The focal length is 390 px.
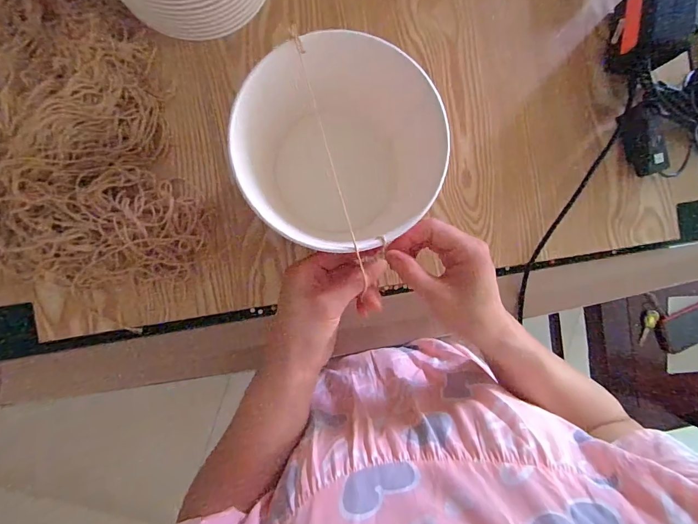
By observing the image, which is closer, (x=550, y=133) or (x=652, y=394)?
(x=550, y=133)

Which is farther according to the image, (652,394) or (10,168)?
(652,394)

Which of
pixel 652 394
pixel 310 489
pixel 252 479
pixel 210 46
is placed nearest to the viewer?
pixel 310 489

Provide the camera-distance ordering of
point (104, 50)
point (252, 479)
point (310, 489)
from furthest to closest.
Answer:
point (104, 50) → point (252, 479) → point (310, 489)

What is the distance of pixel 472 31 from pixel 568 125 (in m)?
0.15

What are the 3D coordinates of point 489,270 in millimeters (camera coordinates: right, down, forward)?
(113, 6, 303)

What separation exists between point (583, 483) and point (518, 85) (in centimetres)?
39.0

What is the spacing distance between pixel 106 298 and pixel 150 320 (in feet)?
0.16

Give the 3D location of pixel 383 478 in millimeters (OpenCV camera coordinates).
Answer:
(27, 158, 292)

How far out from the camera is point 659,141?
1.332 ft

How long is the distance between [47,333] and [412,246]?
385 mm

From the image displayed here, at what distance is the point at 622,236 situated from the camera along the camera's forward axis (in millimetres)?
436

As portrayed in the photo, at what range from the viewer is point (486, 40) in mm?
423

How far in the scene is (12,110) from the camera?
1.151 feet

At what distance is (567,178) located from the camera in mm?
429

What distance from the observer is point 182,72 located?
1.348 feet

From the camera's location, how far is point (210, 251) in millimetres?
422

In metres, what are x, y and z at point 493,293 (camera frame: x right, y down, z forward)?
(0.119, 0.025, 0.310)

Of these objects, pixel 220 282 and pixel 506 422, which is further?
pixel 220 282

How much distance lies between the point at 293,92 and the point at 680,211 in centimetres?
46.7

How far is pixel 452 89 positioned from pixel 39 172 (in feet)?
1.36

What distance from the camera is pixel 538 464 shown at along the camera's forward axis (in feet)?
0.90

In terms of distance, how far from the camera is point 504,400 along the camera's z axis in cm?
32.3
